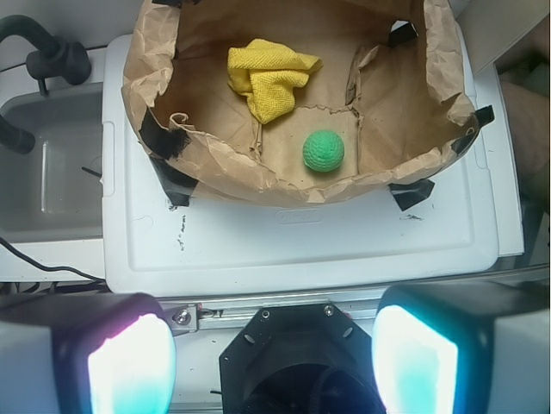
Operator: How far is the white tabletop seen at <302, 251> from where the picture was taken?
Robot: Roughly 28.3 centimeters.
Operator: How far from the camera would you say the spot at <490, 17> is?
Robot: Approximately 24.7 centimeters.
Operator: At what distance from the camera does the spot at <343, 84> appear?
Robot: Depth: 29.6 centimeters.
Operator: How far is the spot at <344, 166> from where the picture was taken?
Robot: 28.7 centimeters from the camera.
